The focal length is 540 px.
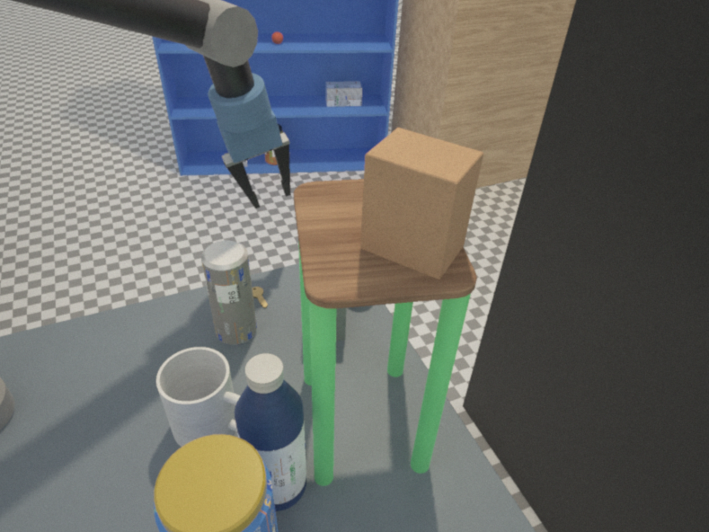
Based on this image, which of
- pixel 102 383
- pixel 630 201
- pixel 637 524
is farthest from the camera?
pixel 637 524

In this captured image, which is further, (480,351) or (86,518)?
(480,351)

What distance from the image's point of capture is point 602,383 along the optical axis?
0.87 m

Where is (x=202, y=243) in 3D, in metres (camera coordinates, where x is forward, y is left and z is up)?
(1.814, 0.511, 0.077)

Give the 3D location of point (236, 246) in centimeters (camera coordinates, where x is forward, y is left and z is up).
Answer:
(63.1, 13.8, 2.3)

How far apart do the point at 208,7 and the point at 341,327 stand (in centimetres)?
39.1

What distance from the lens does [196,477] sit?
0.40 m

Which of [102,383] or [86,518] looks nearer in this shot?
[86,518]

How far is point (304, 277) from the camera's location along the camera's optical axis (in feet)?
1.29

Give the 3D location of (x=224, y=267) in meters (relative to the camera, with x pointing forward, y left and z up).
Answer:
(0.605, 0.146, -0.001)

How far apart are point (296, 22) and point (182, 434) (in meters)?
1.77

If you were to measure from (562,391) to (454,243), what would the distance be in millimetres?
691

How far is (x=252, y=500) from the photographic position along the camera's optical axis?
38.8 centimetres

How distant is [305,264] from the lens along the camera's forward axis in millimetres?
404

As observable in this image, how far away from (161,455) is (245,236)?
1320mm

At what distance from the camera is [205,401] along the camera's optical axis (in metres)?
0.53

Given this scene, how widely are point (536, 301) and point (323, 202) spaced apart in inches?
25.02

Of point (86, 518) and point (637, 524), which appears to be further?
point (637, 524)

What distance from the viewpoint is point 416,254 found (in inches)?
15.46

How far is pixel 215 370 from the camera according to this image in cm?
59.2

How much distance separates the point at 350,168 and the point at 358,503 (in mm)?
1775

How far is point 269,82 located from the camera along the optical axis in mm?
2101

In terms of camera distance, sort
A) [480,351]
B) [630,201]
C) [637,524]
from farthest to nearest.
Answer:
[480,351], [637,524], [630,201]
